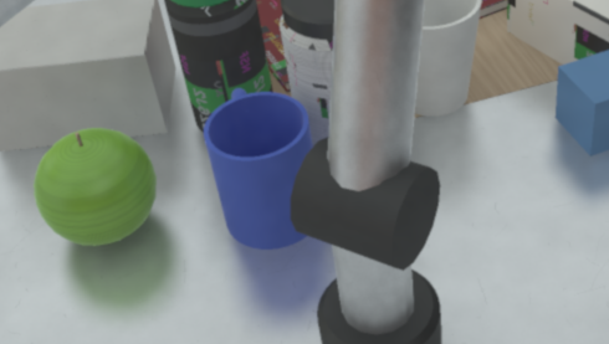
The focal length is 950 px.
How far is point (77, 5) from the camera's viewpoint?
72.7 centimetres

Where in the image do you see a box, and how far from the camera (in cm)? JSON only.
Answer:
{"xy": [75, 72], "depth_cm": 67.7}

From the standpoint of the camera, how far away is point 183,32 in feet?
2.091

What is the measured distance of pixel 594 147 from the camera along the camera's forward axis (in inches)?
25.11

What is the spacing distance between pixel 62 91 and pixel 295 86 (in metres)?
0.181

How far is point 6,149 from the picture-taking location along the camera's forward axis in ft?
2.376

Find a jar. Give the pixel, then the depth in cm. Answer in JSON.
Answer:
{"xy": [215, 27], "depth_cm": 62.8}

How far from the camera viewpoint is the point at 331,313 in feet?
1.733

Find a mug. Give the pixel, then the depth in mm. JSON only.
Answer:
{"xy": [257, 178], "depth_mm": 574}

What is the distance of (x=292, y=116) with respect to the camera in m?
0.611

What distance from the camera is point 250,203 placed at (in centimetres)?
59.0

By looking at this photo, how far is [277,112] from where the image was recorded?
61.7 centimetres

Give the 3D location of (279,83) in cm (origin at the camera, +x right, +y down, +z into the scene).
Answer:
(-2.0, -6.9, 74.5)

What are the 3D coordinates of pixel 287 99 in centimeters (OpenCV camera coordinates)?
(-1.1, -4.6, 60.4)

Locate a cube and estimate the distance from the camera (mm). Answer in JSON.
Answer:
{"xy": [604, 101], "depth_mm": 613}
